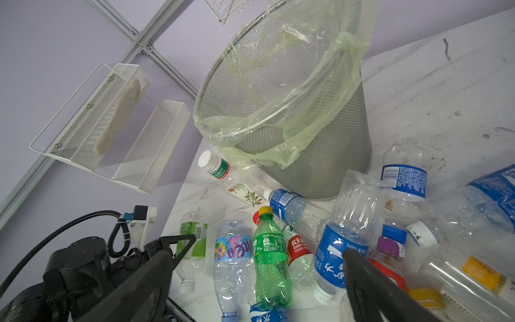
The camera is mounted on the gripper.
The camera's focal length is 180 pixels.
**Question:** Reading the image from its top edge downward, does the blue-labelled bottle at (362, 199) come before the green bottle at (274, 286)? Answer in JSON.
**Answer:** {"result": "yes"}

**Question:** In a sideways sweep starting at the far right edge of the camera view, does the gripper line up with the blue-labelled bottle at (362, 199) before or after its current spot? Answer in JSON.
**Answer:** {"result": "before"}

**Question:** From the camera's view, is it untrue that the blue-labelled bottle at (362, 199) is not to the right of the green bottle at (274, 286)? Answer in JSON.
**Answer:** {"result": "yes"}

